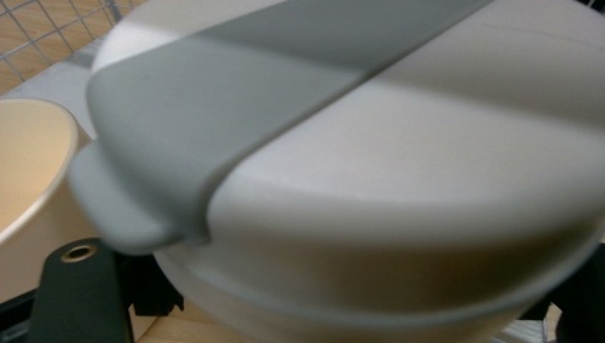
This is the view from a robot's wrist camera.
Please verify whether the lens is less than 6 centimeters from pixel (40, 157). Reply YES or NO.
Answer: NO
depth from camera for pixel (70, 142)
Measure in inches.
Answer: The camera is 3.9 inches from pixel (70, 142).
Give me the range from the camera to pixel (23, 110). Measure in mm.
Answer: It's roughly 115 millimeters from the lens.
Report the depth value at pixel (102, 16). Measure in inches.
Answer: It's about 14.7 inches away.
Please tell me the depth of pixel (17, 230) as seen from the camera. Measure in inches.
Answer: I'd estimate 3.2 inches.
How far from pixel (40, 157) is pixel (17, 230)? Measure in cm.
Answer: Roughly 5.8 centimeters.
